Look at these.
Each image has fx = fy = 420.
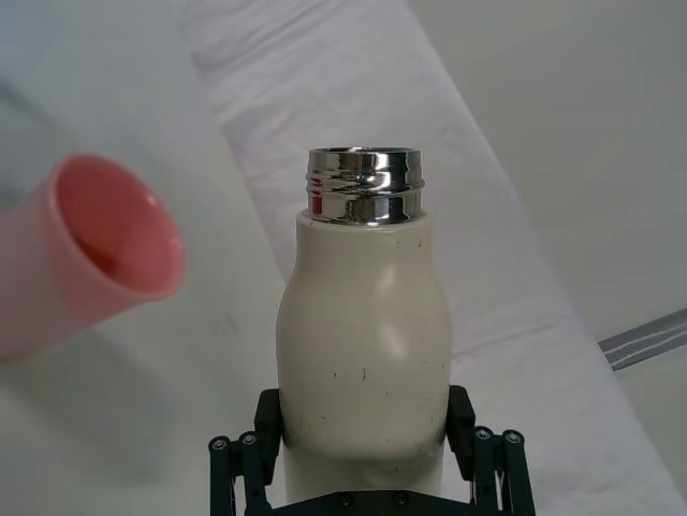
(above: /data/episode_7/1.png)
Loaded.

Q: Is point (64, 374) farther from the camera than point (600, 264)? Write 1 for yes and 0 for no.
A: 0
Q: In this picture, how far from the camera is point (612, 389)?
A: 0.488 m
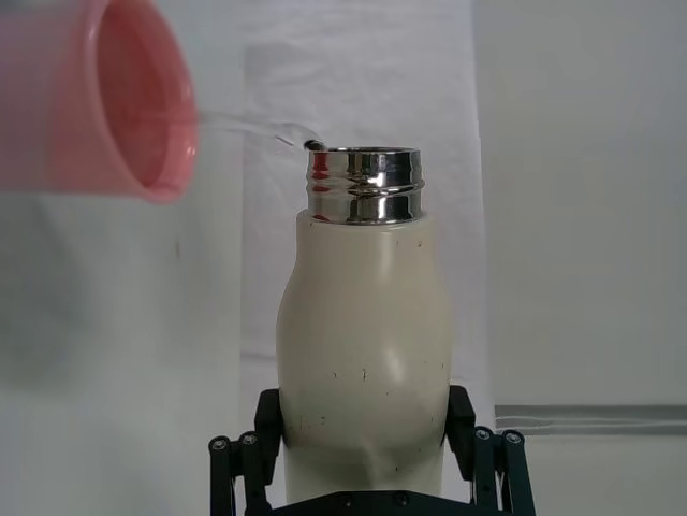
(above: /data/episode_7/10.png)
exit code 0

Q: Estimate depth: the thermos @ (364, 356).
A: 0.129 m
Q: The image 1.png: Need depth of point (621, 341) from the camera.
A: 0.682 m
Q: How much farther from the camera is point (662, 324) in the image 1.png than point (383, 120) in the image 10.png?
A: 0.098 m
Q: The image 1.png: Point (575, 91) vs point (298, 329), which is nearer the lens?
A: Point (298, 329)
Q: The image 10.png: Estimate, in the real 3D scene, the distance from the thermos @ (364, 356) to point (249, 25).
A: 0.613 m
